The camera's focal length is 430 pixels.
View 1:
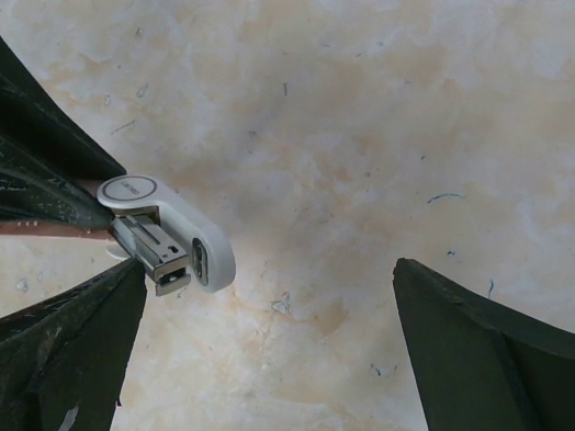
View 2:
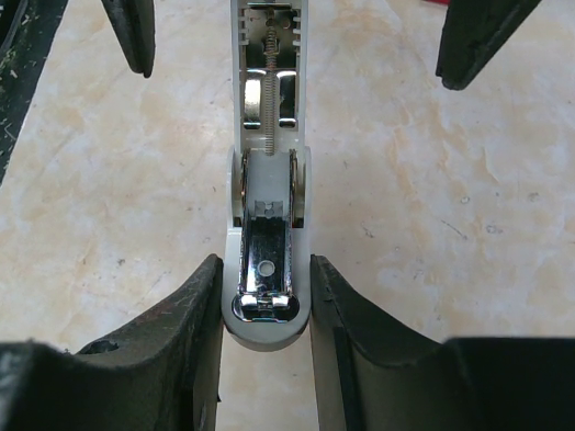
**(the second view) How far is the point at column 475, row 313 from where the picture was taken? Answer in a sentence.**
The distance from the camera to the point at column 475, row 313 is 256 millimeters.

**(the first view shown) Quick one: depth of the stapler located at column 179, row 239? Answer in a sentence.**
The depth of the stapler located at column 179, row 239 is 157 millimeters.

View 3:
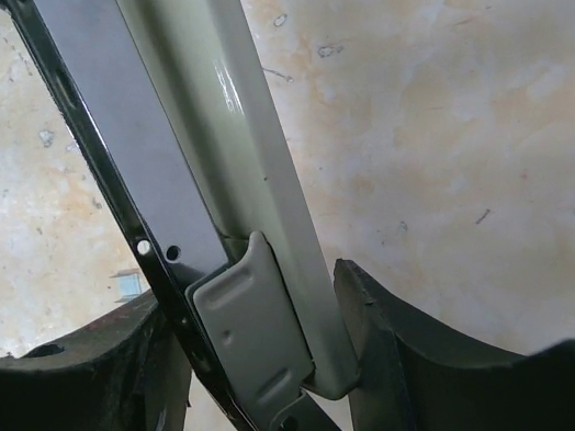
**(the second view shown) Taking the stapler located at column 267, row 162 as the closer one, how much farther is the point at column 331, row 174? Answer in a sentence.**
With the stapler located at column 267, row 162 set to zero depth, the point at column 331, row 174 sits at 137 millimeters.

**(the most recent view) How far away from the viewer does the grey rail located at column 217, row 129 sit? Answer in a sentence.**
The depth at the grey rail located at column 217, row 129 is 91 millimeters.

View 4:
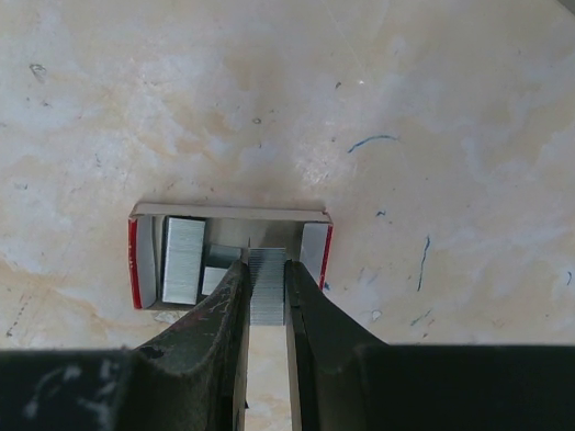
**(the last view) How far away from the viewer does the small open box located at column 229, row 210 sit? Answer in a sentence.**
The small open box located at column 229, row 210 has a depth from the camera of 150 millimeters.

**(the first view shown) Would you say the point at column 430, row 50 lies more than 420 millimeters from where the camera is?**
no

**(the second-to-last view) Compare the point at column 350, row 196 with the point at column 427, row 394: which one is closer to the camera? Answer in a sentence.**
Checking the point at column 350, row 196 against the point at column 427, row 394, the one with less depth is the point at column 427, row 394.

